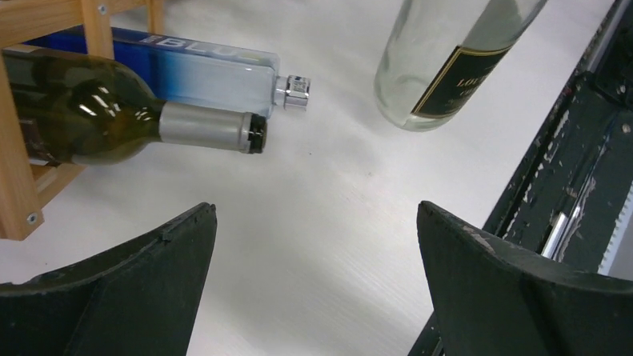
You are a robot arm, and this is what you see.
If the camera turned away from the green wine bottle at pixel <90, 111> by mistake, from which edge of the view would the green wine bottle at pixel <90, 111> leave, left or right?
left
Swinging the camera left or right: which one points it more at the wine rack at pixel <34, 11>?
left
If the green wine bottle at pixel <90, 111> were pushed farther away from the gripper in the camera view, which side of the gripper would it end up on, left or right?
left
